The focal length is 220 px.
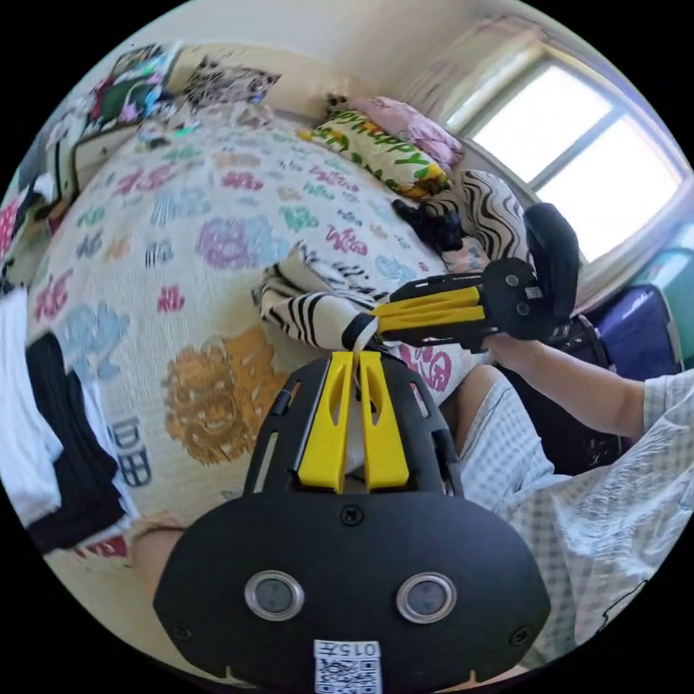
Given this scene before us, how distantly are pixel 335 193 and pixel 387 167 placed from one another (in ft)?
2.139

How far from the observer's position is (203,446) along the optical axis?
9.09 inches

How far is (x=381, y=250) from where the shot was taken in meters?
0.630

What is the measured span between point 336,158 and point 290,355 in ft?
4.179

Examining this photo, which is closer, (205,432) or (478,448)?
(205,432)

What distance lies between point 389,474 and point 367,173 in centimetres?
147.5

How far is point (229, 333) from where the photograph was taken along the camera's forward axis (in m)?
0.324

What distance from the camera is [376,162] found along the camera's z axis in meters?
1.024

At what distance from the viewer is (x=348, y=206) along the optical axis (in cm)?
67.8

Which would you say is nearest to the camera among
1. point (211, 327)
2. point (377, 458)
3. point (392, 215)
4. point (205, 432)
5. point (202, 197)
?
point (377, 458)

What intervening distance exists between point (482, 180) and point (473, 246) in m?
0.534

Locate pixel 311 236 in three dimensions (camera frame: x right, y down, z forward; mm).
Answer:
(-93, -284, 510)

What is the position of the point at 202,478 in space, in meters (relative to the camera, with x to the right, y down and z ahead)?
(-0.189, 0.168, 0.210)

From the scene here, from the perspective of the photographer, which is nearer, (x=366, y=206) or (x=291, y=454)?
(x=291, y=454)

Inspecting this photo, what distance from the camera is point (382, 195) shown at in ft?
3.050

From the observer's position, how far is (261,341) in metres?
0.342

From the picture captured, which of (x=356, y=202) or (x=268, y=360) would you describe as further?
(x=356, y=202)

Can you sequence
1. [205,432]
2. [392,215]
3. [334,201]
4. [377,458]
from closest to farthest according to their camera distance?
[377,458] < [205,432] < [334,201] < [392,215]

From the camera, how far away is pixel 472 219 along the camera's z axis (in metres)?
0.955

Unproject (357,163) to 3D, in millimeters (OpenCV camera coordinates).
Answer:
(55, -1173, 1076)

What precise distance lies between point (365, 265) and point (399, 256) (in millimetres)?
184

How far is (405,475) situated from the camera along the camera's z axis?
60 millimetres

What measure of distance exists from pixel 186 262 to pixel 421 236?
34.85 inches
